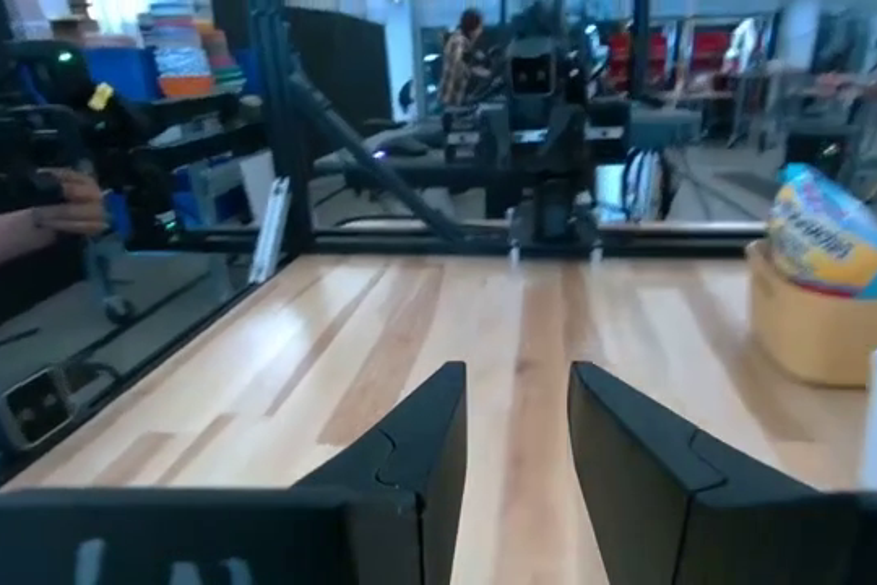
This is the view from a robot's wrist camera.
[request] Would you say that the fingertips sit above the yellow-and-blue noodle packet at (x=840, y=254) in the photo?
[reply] no
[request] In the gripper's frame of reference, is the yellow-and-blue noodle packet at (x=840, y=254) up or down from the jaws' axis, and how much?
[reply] down: 5.0 centimetres
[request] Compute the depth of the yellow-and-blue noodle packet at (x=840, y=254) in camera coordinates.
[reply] 38.0 centimetres
